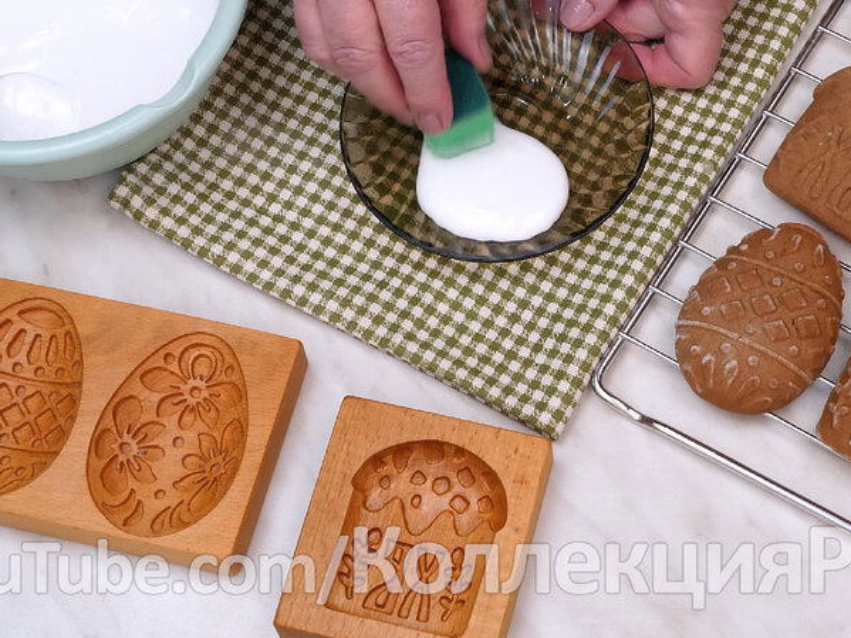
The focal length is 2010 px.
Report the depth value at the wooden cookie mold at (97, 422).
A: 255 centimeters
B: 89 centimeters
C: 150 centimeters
B
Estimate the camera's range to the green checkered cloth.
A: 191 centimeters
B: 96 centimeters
B
